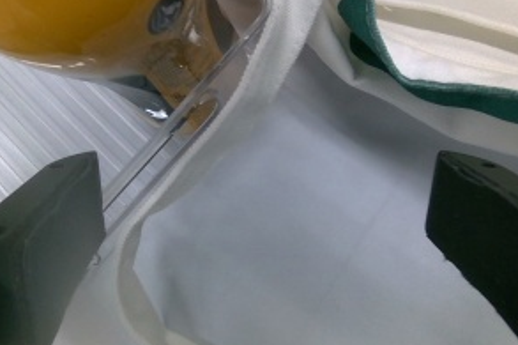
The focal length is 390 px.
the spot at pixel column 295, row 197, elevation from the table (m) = 0.000
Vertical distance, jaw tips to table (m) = 0.080
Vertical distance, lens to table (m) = 0.193
